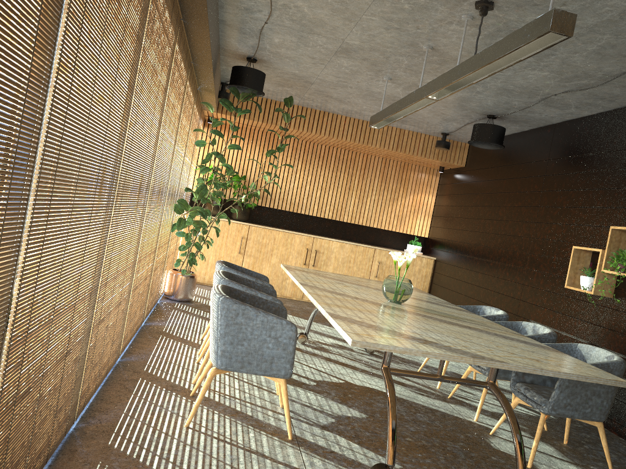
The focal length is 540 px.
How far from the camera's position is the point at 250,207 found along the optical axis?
1031 cm

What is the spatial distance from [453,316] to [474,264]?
4341 millimetres

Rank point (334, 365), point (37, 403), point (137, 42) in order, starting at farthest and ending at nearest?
point (334, 365)
point (137, 42)
point (37, 403)

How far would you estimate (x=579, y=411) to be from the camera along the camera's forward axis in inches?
165

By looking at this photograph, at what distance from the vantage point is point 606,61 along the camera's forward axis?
501cm

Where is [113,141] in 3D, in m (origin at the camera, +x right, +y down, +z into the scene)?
(-1.11, -0.51, 3.01)

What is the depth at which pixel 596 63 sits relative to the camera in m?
5.08

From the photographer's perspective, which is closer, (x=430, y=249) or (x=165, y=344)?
(x=165, y=344)

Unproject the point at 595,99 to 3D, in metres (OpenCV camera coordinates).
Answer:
(3.21, -1.53, 6.15)

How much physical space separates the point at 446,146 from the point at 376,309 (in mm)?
5776

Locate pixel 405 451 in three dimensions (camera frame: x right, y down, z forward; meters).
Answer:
(0.68, 1.60, 4.00)

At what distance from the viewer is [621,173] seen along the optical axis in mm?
6045

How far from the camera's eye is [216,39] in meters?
6.00

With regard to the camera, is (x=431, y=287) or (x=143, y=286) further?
(x=431, y=287)

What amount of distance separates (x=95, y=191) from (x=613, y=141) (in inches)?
229

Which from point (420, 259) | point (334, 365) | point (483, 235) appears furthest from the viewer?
point (420, 259)

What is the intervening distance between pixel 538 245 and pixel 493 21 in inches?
146

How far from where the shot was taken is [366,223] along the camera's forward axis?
11.1 meters

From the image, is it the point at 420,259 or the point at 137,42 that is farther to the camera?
the point at 420,259

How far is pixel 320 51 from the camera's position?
6295 millimetres

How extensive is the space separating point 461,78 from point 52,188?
10.8ft

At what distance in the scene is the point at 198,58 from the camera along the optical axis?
5.95 metres

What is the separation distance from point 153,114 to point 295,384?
2.74 metres
